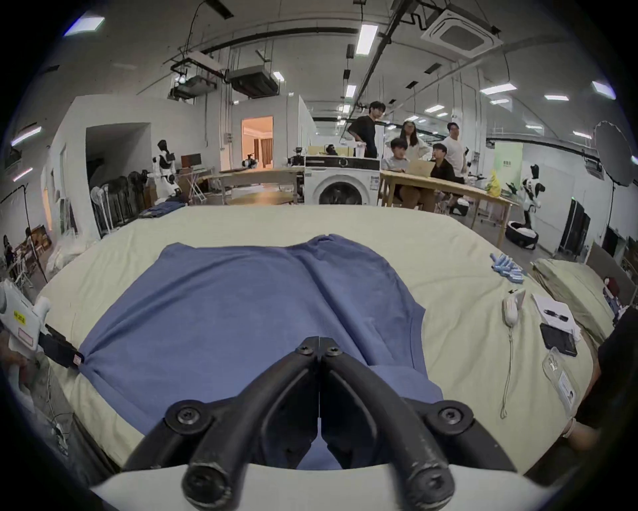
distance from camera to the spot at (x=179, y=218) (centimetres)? Approximately 80.3 cm.
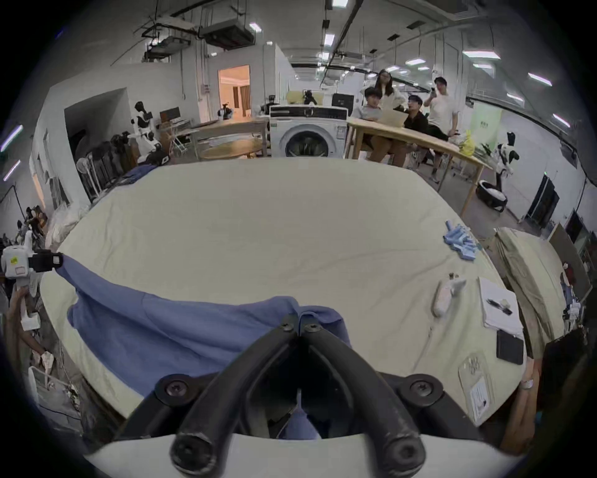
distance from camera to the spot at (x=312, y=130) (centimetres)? Approximately 117.7 cm.
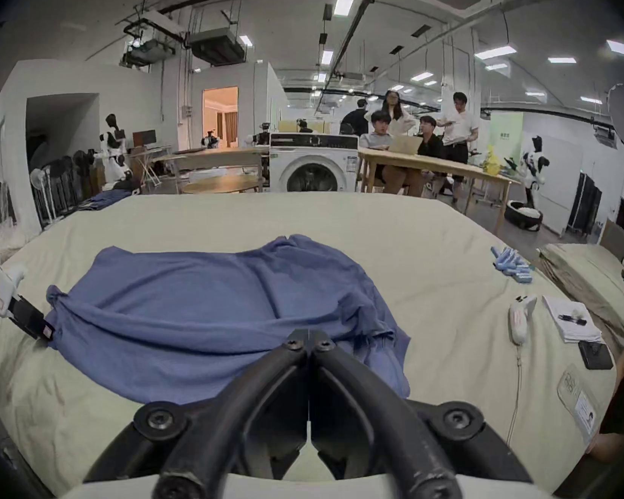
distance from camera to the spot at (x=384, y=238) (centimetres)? Approximately 55.8 cm.
